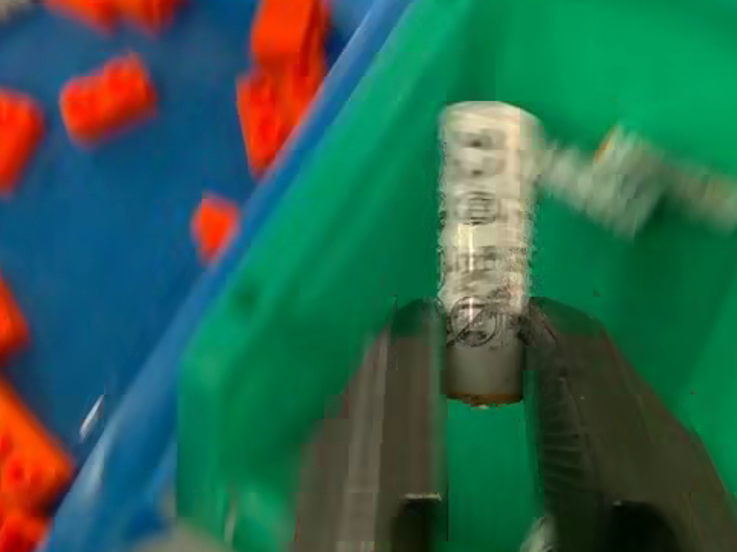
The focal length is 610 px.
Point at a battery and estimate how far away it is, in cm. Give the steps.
Pixel: (491, 138)
Endpoints: (486, 404), (492, 103)
Span in pixels = √((492 - 486)² + (404 - 103)²) = 301 px
True span ≈ 5.2 cm
Distance = focal length × true span / span in pixels = 610 × 5.2 / 301 = 10.5 cm
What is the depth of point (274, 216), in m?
0.126
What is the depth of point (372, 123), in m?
0.135
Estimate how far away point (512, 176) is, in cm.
10.1
